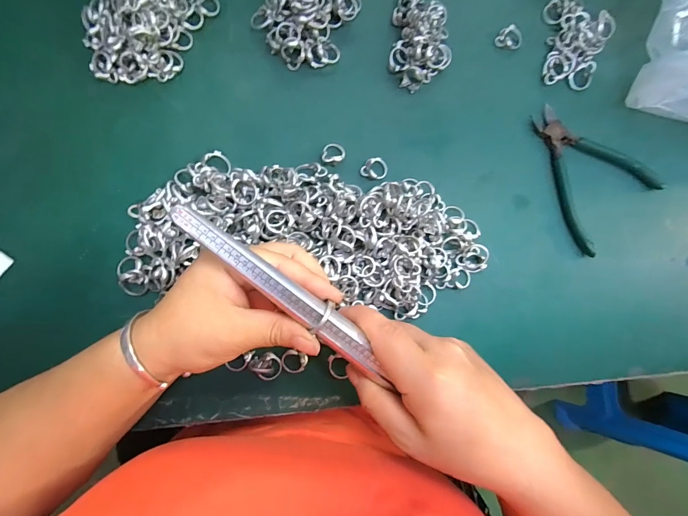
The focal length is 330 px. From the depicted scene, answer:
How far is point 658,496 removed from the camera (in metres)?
1.19

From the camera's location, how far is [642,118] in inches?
14.43

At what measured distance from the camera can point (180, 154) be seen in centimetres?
28.7

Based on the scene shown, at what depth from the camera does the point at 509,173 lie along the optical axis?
33.0 cm

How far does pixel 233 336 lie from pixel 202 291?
1.22 inches

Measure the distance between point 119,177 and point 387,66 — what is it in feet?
0.86

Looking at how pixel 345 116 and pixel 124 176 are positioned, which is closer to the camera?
pixel 124 176

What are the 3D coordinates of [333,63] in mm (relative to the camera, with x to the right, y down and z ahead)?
(-10, -183, 315)

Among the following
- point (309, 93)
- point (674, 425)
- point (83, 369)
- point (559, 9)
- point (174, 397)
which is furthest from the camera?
point (674, 425)

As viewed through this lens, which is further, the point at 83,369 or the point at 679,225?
the point at 679,225

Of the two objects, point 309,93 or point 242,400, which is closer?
point 242,400

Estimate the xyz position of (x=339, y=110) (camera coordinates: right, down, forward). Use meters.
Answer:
(-0.005, -0.142, 0.322)

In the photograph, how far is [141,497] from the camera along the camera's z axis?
0.17 metres

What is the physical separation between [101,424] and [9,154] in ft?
0.76

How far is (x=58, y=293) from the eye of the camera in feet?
0.91

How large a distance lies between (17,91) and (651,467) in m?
1.85

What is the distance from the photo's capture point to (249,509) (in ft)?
0.60

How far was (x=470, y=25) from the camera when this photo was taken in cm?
34.7

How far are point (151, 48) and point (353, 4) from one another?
0.603ft

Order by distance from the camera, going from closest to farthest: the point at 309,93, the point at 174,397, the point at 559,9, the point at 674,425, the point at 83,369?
the point at 83,369, the point at 174,397, the point at 309,93, the point at 559,9, the point at 674,425

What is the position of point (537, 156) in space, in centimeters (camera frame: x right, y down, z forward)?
(19.4, -10.2, 33.7)

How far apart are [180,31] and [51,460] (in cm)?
33.0

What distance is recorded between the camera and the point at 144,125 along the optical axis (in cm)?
28.8
